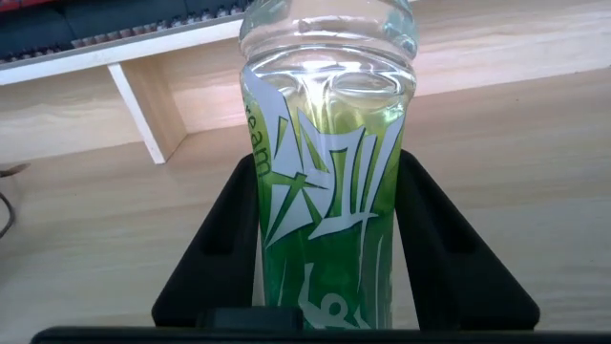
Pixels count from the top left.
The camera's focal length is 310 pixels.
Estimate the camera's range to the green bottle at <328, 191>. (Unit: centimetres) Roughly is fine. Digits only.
9
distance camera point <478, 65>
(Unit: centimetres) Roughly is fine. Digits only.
48
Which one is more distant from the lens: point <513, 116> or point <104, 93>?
point <104, 93>
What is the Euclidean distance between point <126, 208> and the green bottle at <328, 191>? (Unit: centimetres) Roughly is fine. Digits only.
37
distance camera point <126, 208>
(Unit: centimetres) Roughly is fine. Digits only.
38
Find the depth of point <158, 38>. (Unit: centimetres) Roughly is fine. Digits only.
39
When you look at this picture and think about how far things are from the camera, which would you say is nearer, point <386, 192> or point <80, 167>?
point <386, 192>
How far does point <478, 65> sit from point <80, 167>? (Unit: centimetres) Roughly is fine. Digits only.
66
